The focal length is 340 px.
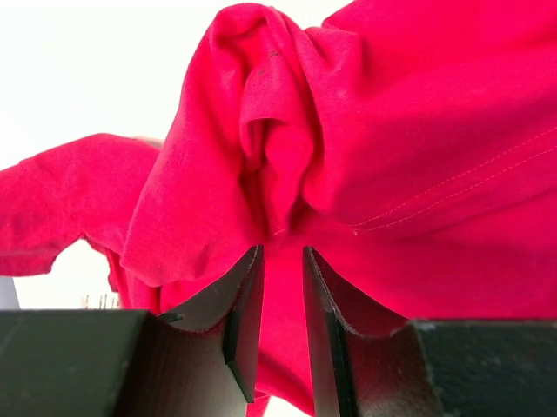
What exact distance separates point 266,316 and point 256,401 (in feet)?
0.24

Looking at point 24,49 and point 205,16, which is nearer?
point 205,16

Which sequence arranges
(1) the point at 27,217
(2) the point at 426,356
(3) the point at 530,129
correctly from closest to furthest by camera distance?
1. (2) the point at 426,356
2. (3) the point at 530,129
3. (1) the point at 27,217

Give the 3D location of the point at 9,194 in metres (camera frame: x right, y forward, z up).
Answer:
(-0.211, 0.258, 0.015)

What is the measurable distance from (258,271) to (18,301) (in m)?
0.66

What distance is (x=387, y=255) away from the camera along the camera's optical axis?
177 millimetres

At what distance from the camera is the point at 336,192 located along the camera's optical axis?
14.6cm

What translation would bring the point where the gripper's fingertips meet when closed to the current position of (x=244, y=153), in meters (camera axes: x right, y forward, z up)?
(-0.019, 0.017, 0.047)

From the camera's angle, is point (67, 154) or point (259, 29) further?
point (67, 154)

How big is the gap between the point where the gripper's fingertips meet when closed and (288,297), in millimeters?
80

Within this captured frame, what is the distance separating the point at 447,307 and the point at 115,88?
30.4cm

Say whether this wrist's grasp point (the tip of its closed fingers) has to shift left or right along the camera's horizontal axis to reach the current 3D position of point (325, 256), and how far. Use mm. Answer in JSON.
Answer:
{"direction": "right", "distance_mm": 25}

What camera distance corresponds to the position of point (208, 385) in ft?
0.19

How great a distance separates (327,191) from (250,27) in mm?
79

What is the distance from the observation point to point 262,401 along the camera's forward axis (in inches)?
9.94

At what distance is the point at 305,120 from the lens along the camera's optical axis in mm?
139

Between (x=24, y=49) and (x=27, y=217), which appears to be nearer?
(x=27, y=217)

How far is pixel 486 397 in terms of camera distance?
0.095 ft

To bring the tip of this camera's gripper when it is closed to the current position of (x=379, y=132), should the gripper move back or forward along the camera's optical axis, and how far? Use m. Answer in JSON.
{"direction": "back", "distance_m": 0.020}

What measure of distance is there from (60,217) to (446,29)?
0.28 metres

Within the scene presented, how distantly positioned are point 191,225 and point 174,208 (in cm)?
1.1

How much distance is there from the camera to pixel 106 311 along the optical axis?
3.5cm

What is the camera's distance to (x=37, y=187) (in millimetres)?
261

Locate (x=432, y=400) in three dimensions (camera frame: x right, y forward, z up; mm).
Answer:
(13, 31, -17)

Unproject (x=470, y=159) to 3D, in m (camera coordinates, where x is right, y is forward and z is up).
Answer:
(0.075, 0.138, 0.022)

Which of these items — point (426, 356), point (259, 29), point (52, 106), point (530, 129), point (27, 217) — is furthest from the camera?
point (52, 106)

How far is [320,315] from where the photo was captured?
0.09m
